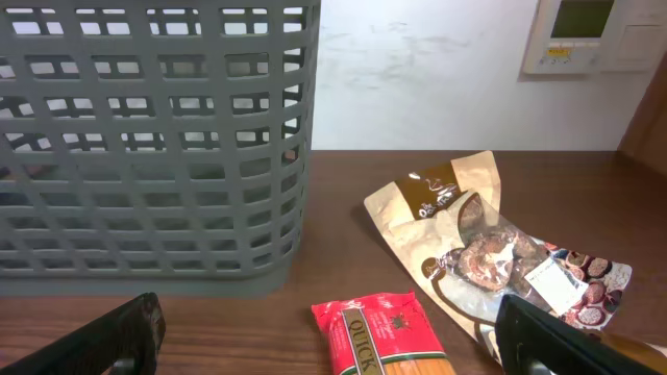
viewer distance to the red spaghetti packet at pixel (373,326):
25.3 centimeters
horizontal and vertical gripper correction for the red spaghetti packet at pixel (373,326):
3.2 centimeters to the right / 12.9 centimeters down
